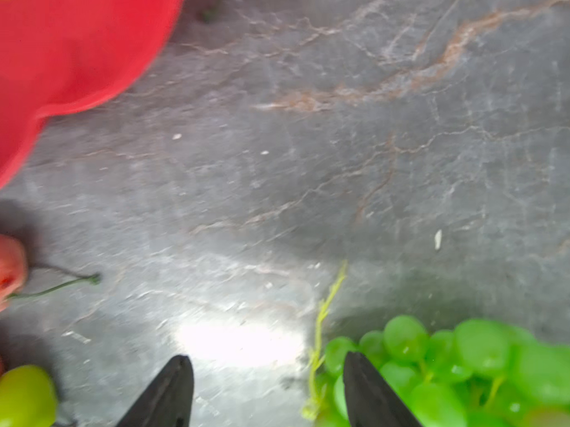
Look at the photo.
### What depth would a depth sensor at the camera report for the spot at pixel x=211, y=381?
~159 mm

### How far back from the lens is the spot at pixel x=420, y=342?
~126 mm

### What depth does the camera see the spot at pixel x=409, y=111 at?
~143 mm

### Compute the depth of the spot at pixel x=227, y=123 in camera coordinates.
~143 mm

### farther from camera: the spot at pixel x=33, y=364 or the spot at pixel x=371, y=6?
the spot at pixel x=33, y=364

